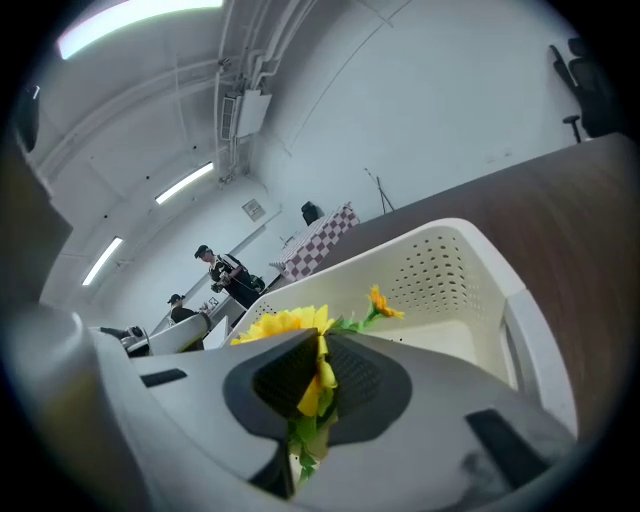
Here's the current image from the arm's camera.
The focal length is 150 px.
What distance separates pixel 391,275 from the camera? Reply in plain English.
Close to 15 centimetres.
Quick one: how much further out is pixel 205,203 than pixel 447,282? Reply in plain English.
Roughly 300 centimetres farther from the camera.
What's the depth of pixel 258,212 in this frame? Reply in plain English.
Somewhere near 384 centimetres.
